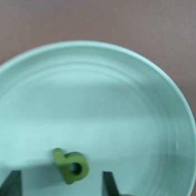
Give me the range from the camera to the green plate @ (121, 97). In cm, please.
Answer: 18.5 cm
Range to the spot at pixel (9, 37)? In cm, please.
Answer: 16.3 cm
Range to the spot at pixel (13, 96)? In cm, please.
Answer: 16.0 cm
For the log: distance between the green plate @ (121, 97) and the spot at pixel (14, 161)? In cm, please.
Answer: 10.4 cm
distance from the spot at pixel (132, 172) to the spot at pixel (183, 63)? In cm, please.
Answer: 10.9 cm
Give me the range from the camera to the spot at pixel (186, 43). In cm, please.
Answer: 20.1 cm
